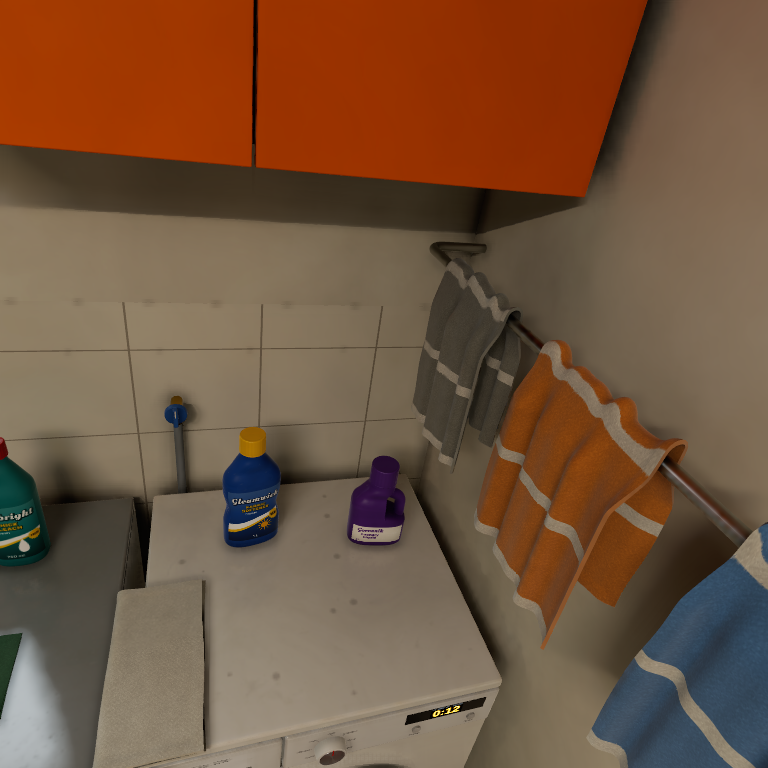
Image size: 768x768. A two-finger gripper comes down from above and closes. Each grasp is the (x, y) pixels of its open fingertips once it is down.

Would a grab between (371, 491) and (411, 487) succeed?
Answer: No

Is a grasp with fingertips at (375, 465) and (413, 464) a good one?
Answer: No

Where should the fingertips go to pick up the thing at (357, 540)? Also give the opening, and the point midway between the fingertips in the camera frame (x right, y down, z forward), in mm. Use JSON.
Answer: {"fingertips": [[361, 475], [405, 482]], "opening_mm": 89, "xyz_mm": [-1, 193, 1094]}

